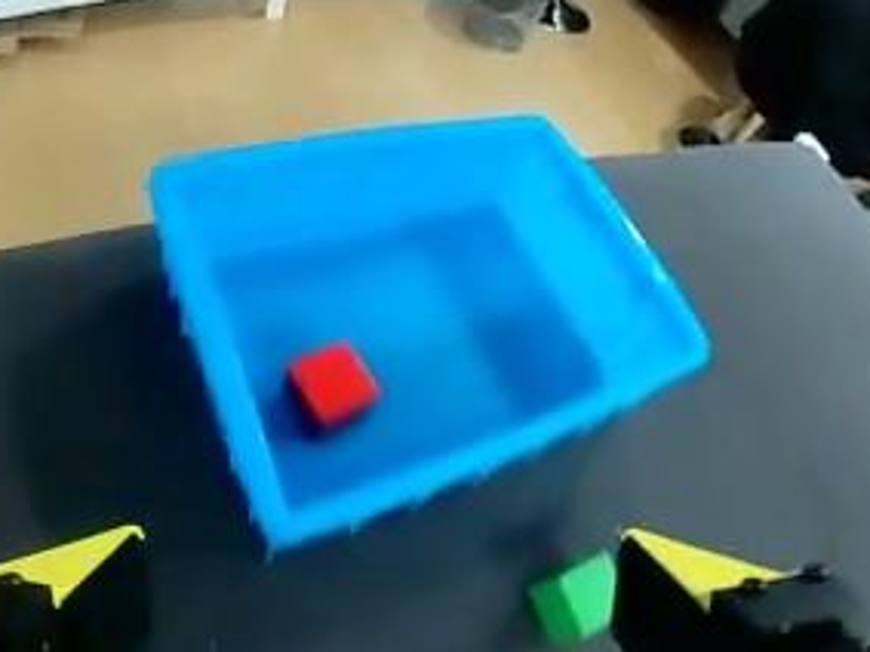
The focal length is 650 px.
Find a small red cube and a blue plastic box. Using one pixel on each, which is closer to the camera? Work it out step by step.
Small red cube: at (333, 389), depth ≈ 26.9 cm
Blue plastic box: at (468, 256), depth ≈ 37.0 cm
Depths: 26.9 < 37.0
Closer to the camera: small red cube
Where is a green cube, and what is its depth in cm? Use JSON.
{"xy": [573, 604], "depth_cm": 24.3}
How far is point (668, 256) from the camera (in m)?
0.43
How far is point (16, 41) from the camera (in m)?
1.35
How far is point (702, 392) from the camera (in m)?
0.36
